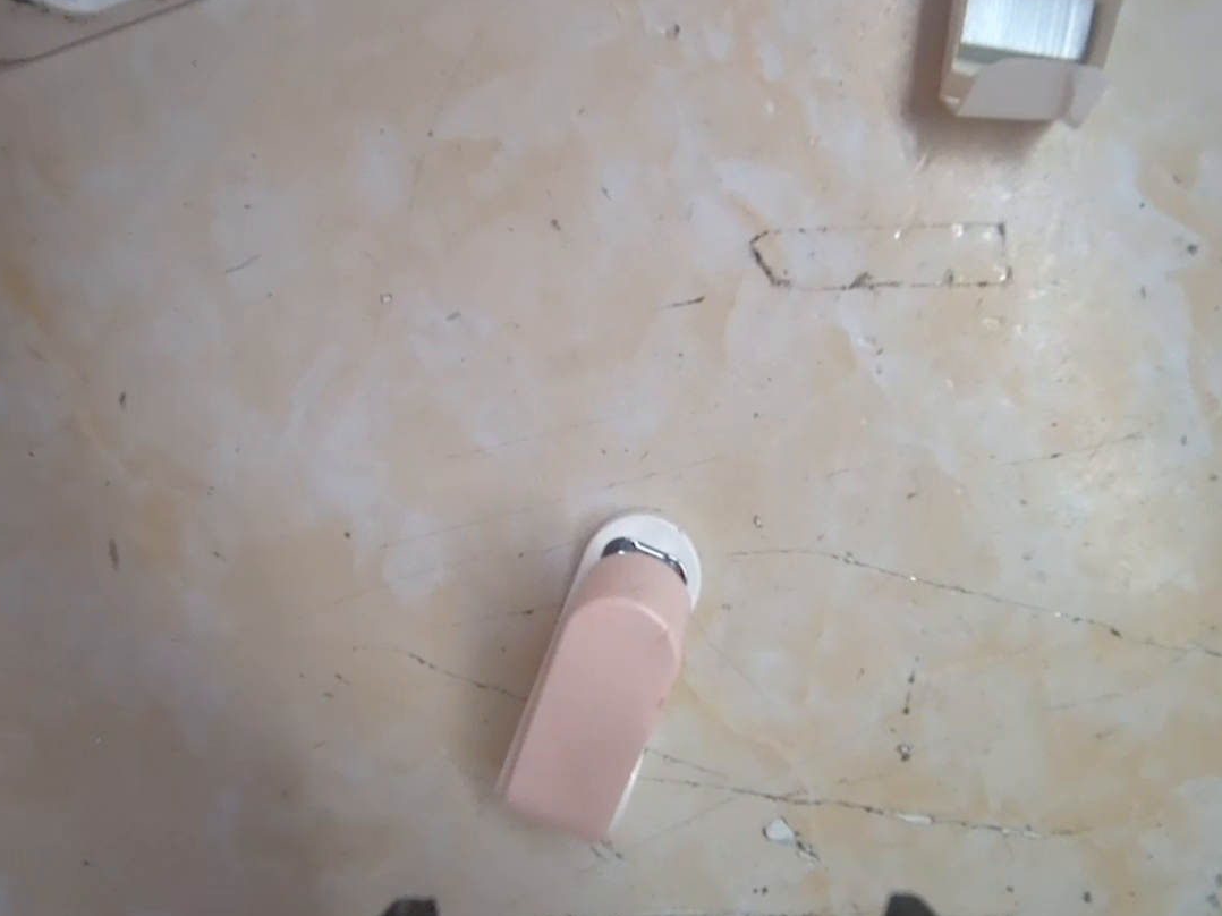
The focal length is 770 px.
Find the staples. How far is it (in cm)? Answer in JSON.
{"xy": [1029, 16], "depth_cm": 15.9}
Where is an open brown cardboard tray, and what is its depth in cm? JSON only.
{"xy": [1020, 95], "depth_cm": 15.0}
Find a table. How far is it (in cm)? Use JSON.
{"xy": [26, 540], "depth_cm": 18.0}
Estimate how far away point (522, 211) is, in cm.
16.9
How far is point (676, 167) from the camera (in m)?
0.167
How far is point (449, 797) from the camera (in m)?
0.189
